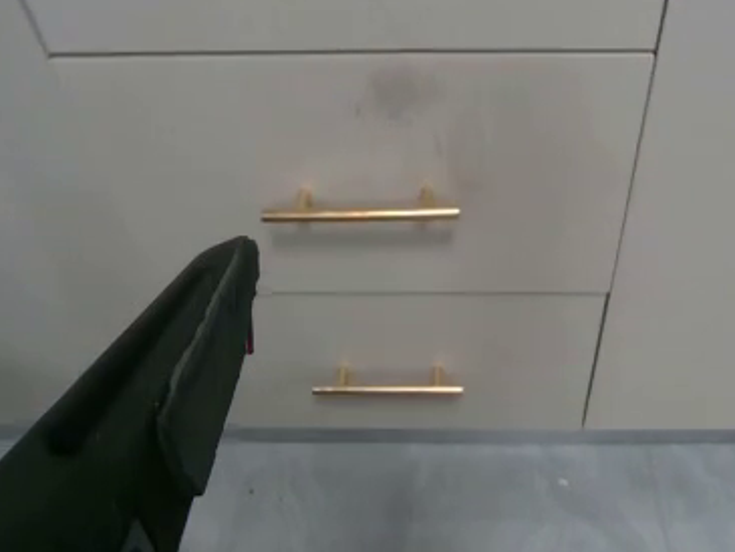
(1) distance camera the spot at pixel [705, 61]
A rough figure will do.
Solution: Maybe 16 inches.
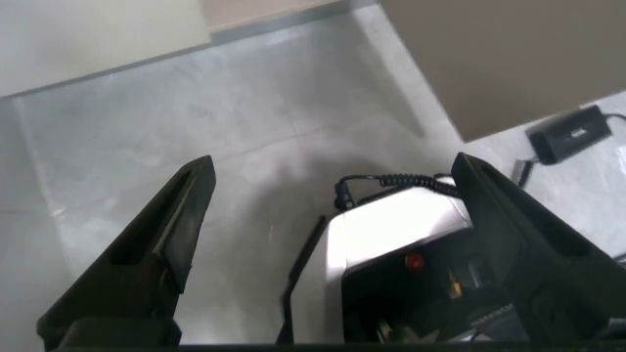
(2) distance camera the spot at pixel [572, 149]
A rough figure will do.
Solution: Maybe 32 inches.
